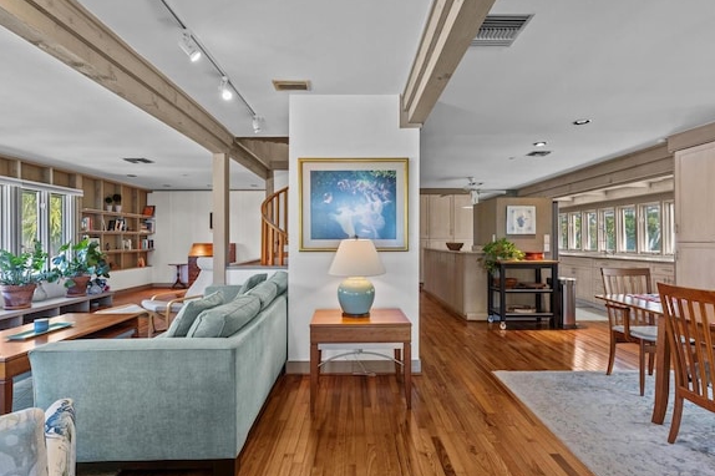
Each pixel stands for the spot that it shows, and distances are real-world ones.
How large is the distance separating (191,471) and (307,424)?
770 millimetres

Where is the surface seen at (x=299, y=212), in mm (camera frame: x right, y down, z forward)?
(-511, -225, 3616)

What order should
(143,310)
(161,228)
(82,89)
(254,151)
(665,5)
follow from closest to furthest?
(665,5), (82,89), (143,310), (254,151), (161,228)

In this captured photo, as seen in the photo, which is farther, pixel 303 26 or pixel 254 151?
pixel 254 151

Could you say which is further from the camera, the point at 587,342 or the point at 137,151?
the point at 137,151

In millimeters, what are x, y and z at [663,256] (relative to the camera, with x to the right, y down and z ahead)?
(4918, 291, 6604)

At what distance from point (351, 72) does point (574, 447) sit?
9.46 feet

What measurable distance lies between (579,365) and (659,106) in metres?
2.58

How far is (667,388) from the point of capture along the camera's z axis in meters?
2.62

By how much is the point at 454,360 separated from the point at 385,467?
2070mm

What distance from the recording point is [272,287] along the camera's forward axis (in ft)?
11.2

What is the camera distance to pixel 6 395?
2275 millimetres

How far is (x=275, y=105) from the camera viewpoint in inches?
149

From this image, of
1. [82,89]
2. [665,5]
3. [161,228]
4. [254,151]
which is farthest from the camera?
[161,228]

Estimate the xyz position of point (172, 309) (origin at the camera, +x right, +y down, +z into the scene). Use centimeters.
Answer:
(-223, 86, 494)

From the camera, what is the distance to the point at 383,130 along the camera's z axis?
3609 mm

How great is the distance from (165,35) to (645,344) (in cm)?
404

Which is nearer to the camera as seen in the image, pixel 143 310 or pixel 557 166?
pixel 143 310

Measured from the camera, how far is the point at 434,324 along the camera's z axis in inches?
230

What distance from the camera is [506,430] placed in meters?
2.60

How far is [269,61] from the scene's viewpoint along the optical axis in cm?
291

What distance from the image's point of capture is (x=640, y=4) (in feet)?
7.30

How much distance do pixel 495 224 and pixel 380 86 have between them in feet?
13.7
